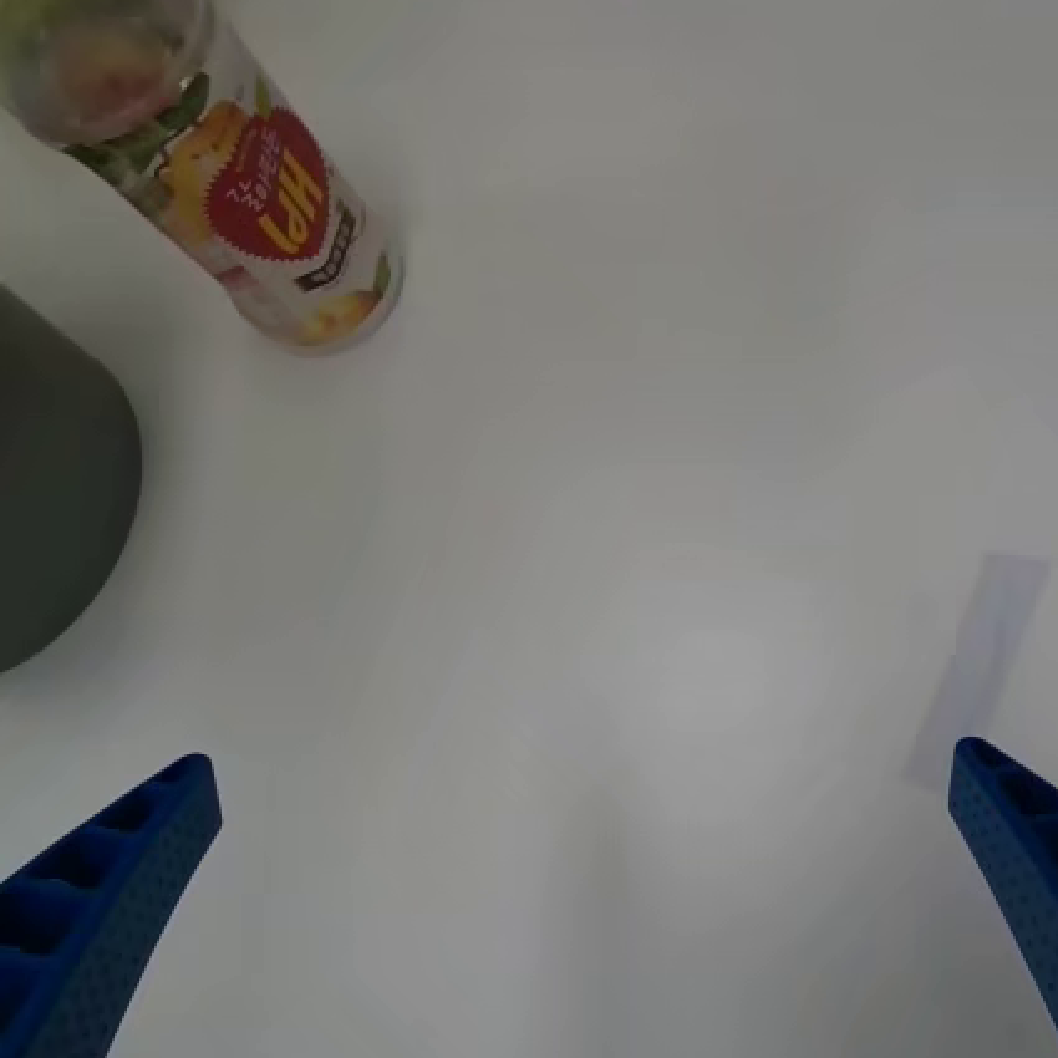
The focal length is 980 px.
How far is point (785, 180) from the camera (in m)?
0.38
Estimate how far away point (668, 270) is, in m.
0.38
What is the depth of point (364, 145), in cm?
42.9
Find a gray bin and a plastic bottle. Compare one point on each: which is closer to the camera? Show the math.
Gray bin: at (56, 499), depth ≈ 35.2 cm
Plastic bottle: at (215, 148), depth ≈ 29.3 cm
Compare the depths: 29.3 < 35.2
Closer: plastic bottle
